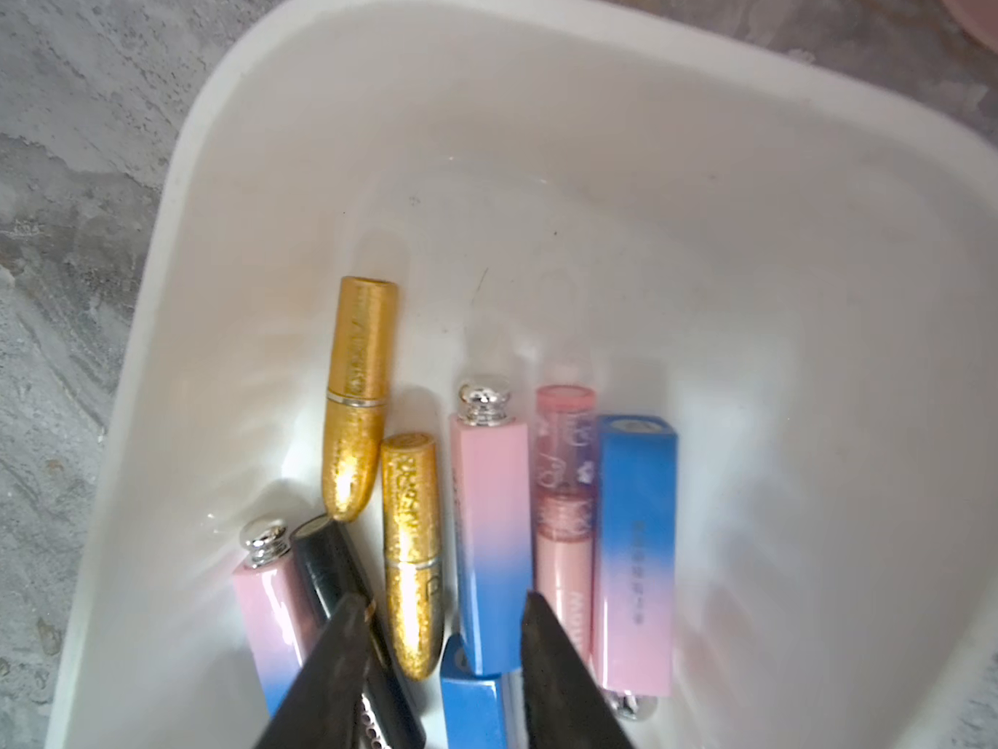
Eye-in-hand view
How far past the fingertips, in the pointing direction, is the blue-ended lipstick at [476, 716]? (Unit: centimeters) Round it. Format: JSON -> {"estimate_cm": 2}
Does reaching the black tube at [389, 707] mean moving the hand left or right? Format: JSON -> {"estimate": "left"}
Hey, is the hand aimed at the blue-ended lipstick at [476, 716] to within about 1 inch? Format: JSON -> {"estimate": false}
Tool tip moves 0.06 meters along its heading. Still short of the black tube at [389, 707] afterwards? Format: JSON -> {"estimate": false}
